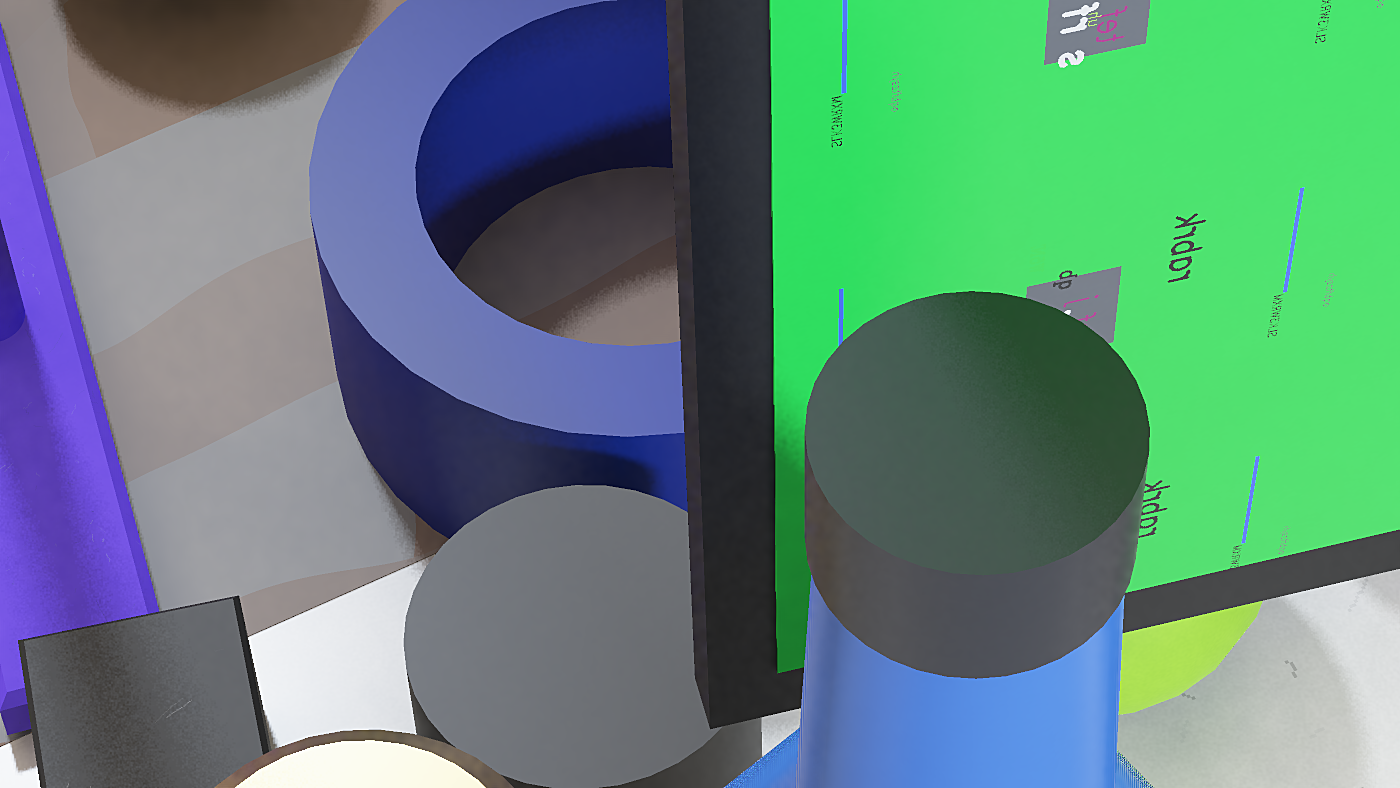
Between pixel 1212,569 and the cylinder at pixel 569,646, the object deeper in the scene is the cylinder at pixel 569,646.
Between pixel 1353,720 and pixel 848,762, the object deeper in the scene is pixel 1353,720.
Between pixel 1113,466 and pixel 445,159, the object deeper in the scene is pixel 445,159.
Between pixel 1353,720 and the cylinder at pixel 569,646, the distance is 0.140 m.
Pixel 383,223 is at a depth of 0.680 m.
Pixel 1113,466 lies at a distance from pixel 848,762 of about 0.046 m.
The distance from the camera to pixel 66,351 is 0.711 m.
